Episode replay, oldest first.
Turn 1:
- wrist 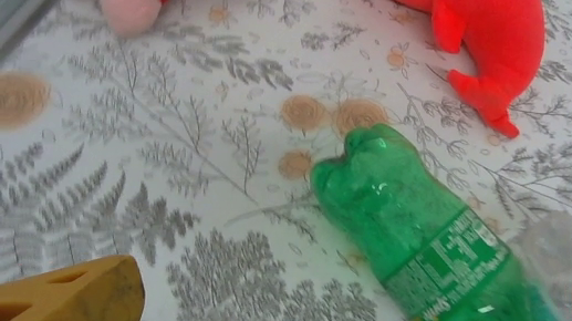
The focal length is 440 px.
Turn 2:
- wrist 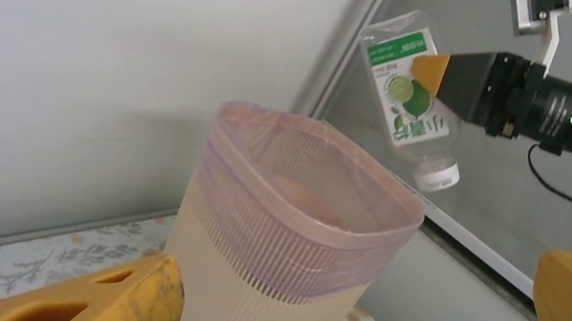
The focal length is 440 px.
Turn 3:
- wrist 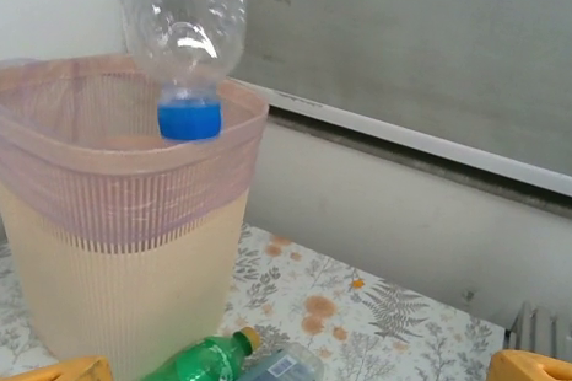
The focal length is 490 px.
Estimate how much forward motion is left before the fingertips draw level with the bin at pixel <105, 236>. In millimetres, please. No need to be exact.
It's 286mm.
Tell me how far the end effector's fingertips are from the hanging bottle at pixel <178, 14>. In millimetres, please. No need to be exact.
The gap is 166mm.
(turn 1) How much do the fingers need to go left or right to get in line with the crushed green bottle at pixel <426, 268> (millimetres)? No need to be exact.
32mm right or so.
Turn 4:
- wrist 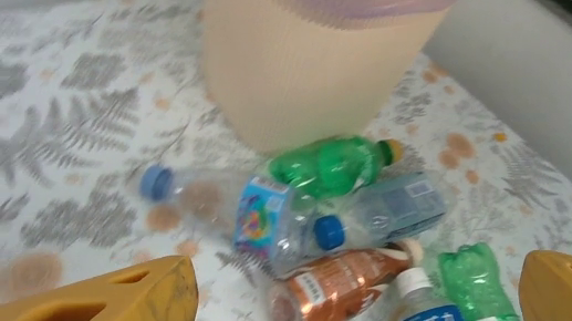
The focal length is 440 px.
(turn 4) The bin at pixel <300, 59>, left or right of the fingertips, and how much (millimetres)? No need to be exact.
49mm left to line up with the bin at pixel <300, 59>.
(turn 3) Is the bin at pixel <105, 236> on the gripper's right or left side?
Easy: left.
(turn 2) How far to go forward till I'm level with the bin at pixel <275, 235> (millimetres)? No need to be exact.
I'd say 250mm.
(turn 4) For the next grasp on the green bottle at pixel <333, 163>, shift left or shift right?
left
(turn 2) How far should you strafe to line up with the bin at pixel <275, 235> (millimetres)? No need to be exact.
Maybe 74mm left.
